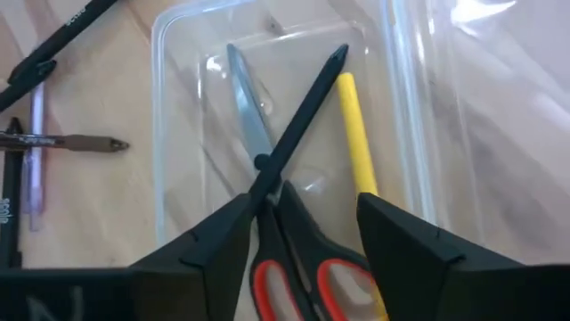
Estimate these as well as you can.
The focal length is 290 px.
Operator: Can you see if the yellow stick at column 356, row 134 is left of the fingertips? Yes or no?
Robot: No.
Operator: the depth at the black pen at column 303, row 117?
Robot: 16.1 centimetres.
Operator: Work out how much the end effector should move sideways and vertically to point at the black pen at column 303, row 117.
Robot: Left: 0.0 centimetres / up: 2.2 centimetres.
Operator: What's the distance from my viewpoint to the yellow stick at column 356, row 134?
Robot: 15.4 centimetres.
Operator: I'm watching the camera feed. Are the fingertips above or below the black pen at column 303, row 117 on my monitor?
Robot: Below.
